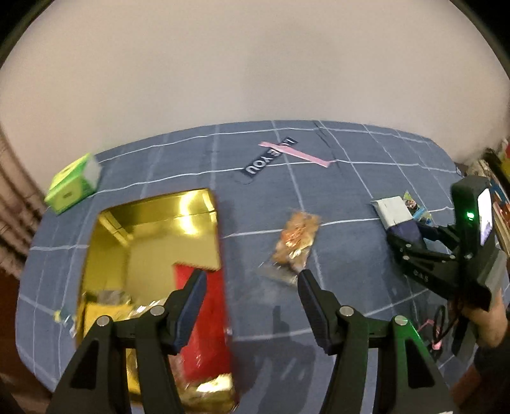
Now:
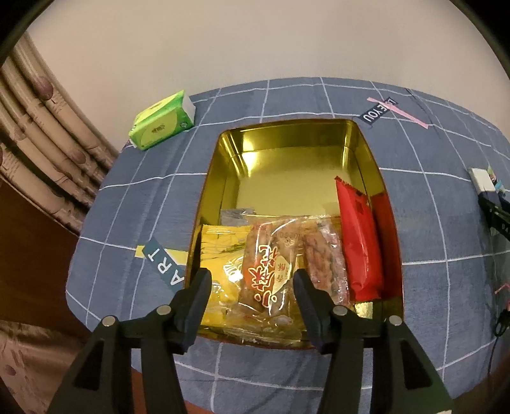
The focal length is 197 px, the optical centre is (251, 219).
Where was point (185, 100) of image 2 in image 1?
[89, 164]
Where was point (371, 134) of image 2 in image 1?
[248, 191]
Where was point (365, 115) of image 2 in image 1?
[249, 167]
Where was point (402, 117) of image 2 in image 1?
[296, 159]
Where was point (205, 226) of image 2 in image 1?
[87, 304]
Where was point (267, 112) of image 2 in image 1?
[155, 175]
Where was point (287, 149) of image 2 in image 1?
[159, 221]
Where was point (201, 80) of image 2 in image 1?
[110, 136]
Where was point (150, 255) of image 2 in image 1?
[64, 321]
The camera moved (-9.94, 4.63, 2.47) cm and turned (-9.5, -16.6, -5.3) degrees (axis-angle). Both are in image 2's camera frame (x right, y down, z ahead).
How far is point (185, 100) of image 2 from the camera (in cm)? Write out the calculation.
Match in image 1: (89, 164)
Lens distortion: too large to triangulate
Estimated depth ~ 33.6 cm
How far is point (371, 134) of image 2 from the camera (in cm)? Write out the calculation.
Match in image 1: (248, 191)
Lens distortion: too large to triangulate
Estimated depth ~ 23.8 cm
